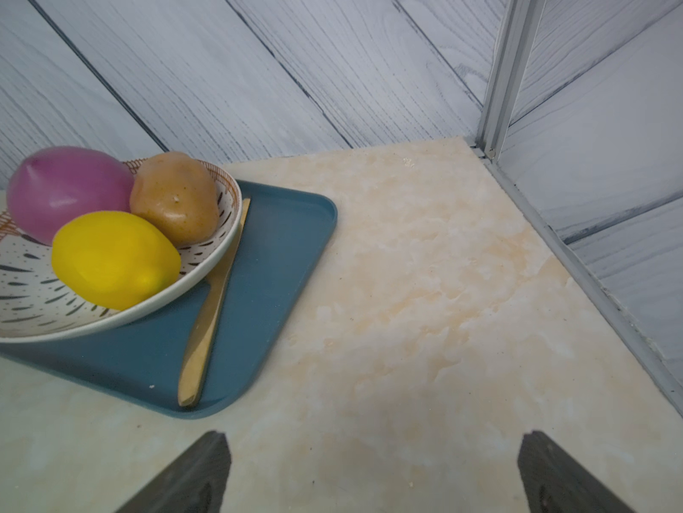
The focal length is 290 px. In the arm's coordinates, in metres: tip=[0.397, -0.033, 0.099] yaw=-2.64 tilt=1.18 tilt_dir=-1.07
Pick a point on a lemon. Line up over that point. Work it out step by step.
Lemon: pixel (111, 259)
Where the gripper would land: (384, 476)
Error right in the image ≈ -0.176 m
Error up in the image ≈ 0.098 m
Image right, in the arm's axes = (cos(yaw), sin(yaw)) = (cos(-2.64), sin(-2.64)) = (-0.877, -0.481)
Image up, in the arm's axes = (-sin(yaw), cos(yaw)) = (0.481, -0.877)
Move = error right · image right + error up · image up = -0.176 · (-0.877, -0.481) + 0.098 · (0.481, -0.877) = (0.201, -0.001) m
New position = tip + move = (0.397, -0.033) + (0.201, -0.001) = (0.598, -0.034) m
Length of the move = √(0.201² + (-0.001)²) = 0.201 m
Lined up already (within 0.02 m)? 0.201 ≥ 0.02, so no
